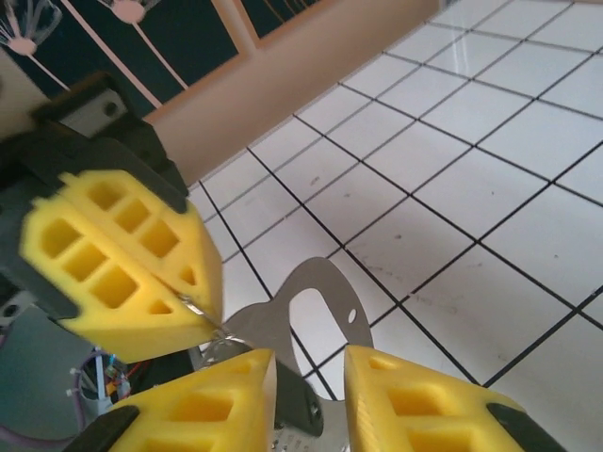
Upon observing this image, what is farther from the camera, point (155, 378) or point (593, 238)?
point (155, 378)

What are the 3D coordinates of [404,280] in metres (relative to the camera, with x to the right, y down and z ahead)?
(0.103, 0.050, 0.370)

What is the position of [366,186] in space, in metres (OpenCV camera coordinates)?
(0.083, -0.055, 0.473)

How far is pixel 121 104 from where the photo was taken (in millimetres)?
152

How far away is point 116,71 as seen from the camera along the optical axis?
1.850ft

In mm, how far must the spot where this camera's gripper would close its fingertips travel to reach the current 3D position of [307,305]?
308

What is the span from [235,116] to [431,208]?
0.419 metres

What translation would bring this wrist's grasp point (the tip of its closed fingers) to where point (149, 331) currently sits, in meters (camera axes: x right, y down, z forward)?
(-0.046, -0.005, 0.014)

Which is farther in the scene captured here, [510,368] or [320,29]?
[320,29]

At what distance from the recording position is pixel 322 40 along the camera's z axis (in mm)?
684

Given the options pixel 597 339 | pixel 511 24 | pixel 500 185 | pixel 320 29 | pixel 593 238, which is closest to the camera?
pixel 597 339

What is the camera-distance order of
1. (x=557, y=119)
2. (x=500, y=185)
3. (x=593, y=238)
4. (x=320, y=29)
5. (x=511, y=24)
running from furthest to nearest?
(x=320, y=29), (x=511, y=24), (x=557, y=119), (x=500, y=185), (x=593, y=238)

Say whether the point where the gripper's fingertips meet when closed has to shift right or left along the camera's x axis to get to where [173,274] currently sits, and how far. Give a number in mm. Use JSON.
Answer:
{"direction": "left", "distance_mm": 40}

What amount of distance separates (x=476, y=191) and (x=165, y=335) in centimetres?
37.9

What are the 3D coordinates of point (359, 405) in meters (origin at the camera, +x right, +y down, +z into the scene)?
(0.012, 0.035, 0.073)

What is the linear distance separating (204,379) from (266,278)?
14.64 inches

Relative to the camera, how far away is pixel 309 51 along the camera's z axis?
0.684 m

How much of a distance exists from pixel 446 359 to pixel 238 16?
1.930 feet

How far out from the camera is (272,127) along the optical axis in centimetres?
66.0

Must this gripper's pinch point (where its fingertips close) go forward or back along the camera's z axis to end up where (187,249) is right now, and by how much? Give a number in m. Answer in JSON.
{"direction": "forward", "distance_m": 0.022}

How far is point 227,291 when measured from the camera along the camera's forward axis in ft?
1.493

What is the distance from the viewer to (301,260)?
44.1 centimetres

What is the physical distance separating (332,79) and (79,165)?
63.4 centimetres

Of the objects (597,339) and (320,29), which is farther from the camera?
(320,29)

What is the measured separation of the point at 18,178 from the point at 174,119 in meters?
0.561

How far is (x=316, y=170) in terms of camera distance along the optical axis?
21.02 inches

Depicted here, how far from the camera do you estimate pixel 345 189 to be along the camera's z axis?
0.485m
